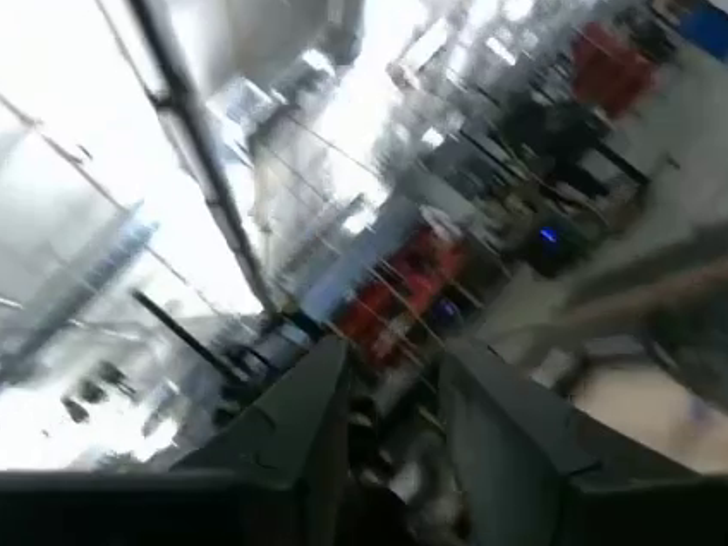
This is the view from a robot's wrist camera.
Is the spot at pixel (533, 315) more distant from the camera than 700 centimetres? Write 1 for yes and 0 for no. 0
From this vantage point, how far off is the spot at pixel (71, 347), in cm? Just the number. 376.6
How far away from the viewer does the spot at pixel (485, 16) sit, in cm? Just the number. 439.6
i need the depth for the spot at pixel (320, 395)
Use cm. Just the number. 8.0
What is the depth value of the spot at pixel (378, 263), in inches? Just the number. 186.8
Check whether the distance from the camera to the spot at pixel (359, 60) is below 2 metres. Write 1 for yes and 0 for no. 0
